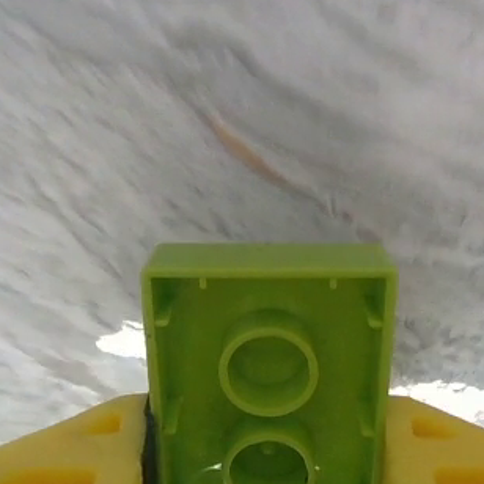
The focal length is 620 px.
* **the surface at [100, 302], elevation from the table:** 0 mm
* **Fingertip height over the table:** 26 mm
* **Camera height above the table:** 110 mm
